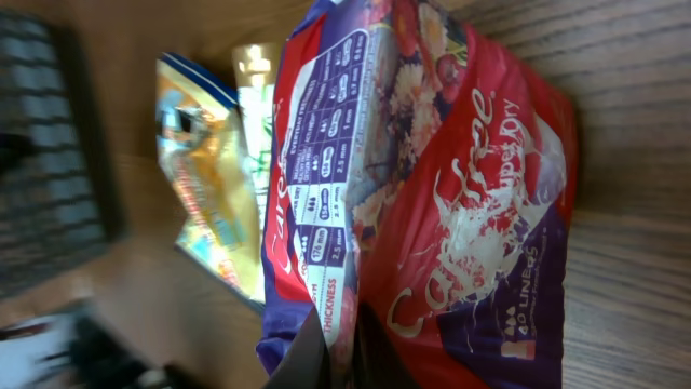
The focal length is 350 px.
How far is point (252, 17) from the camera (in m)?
0.28
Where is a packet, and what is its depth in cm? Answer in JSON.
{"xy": [202, 149], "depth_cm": 27.3}
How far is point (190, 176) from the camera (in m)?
0.28
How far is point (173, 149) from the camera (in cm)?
26.6
